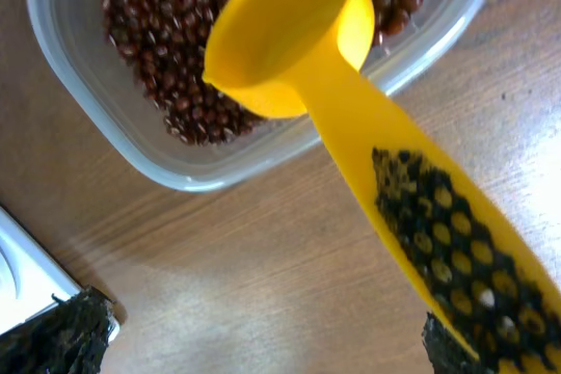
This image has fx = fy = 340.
Q: how far ahead along the gripper direction is the yellow long-handled scoop at [300, 74]
A: 3cm
Q: vertical offset, wrist-cam image, gripper line to the yellow long-handled scoop at [300, 74]
A: up: 6cm
B: down: 6cm
A: A: up: 6cm
